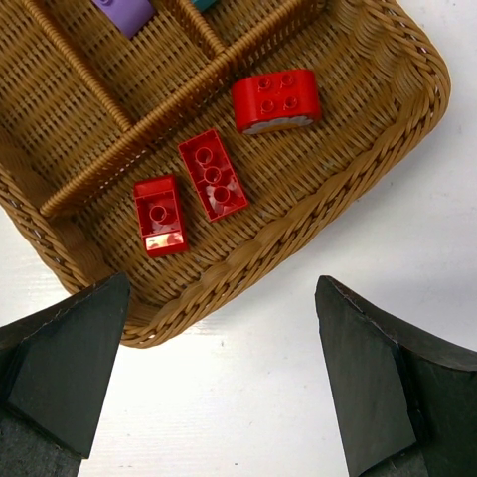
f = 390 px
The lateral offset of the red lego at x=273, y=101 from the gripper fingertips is 1.2 in to the right.
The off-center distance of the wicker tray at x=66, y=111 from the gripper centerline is 5.4 in to the left.
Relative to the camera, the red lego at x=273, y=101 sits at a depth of 10.7 in.
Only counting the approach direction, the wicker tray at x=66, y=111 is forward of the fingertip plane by 8.0 in.
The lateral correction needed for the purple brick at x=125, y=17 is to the left.
